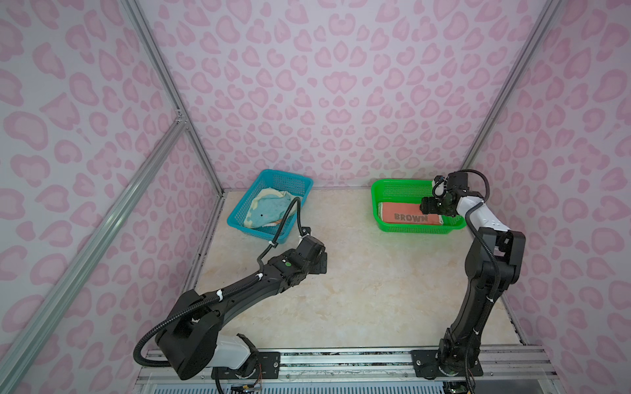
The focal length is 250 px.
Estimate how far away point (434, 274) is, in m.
0.94
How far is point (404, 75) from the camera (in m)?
0.87
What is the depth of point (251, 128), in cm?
101.2
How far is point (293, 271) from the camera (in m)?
0.60
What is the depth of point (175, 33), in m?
0.77
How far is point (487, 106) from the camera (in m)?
0.94
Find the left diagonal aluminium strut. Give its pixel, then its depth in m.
(101, 239), 0.581 m
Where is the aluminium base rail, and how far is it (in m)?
(532, 369), 0.739 m
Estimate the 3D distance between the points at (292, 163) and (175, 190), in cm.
49.3
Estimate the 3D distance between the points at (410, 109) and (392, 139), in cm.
14.1
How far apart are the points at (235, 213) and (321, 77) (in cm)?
62.0
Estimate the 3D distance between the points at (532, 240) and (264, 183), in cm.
106.9
